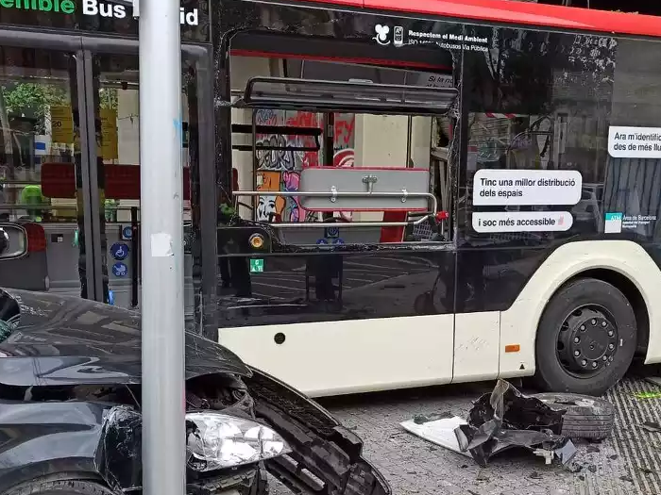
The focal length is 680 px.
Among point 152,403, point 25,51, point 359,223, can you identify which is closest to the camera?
point 152,403

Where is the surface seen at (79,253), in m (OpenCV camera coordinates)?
(-1.54, 0.03, 4.33)

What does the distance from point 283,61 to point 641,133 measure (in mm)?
3058

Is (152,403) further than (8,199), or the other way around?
(8,199)

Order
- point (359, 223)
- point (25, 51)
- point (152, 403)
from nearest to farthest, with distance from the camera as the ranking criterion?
point (152, 403), point (25, 51), point (359, 223)

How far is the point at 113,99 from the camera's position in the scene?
4.35 m

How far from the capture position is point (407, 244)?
5024mm

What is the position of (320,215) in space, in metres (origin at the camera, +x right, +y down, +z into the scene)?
(-0.07, -0.23, 4.93)

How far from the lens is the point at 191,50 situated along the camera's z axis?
4.38 metres

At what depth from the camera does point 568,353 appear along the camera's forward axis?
18.3 feet

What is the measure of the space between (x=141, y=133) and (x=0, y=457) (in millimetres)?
1263

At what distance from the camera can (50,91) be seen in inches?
166

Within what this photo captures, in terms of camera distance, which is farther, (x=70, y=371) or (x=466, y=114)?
(x=466, y=114)

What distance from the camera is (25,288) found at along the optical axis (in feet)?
14.2

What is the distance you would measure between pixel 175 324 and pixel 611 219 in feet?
13.9

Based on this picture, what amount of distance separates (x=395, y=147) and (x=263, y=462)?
3.25 meters

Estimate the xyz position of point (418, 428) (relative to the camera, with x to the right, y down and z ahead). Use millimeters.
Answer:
(664, 1354, 5024)

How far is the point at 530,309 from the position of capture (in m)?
5.37

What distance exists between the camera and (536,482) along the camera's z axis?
4.22m

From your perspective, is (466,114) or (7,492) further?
(466,114)

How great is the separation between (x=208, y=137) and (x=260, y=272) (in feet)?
3.14

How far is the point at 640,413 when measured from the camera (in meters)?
5.37

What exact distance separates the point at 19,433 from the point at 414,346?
3.09 m
